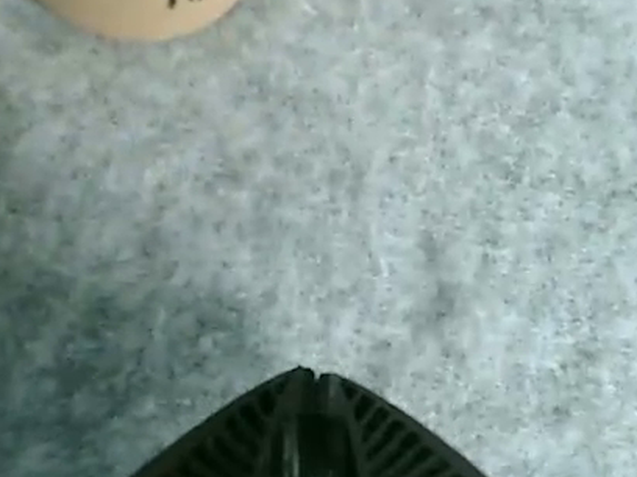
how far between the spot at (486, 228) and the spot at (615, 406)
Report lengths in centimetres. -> 4.9
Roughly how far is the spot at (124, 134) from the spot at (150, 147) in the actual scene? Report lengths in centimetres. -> 0.6
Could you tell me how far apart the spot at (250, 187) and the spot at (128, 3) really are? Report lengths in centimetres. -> 4.1
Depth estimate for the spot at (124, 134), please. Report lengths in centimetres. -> 14.4
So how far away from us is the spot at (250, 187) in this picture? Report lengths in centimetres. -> 14.7
